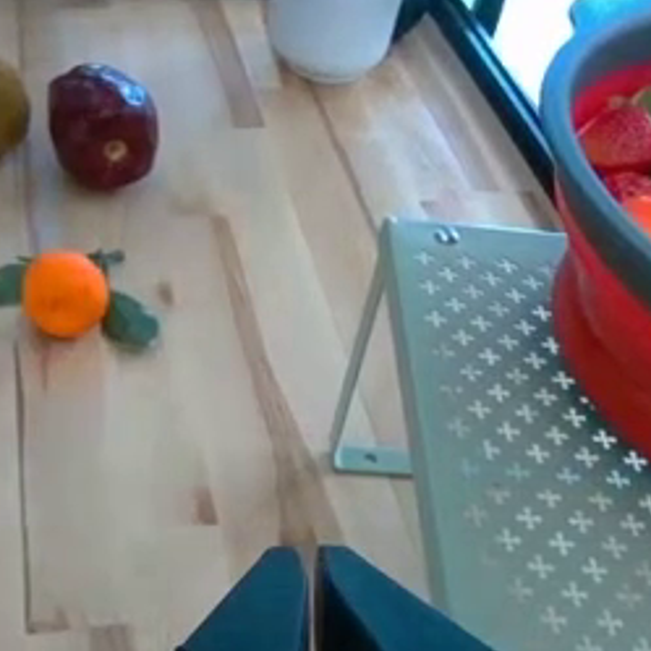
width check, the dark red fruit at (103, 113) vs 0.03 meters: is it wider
yes
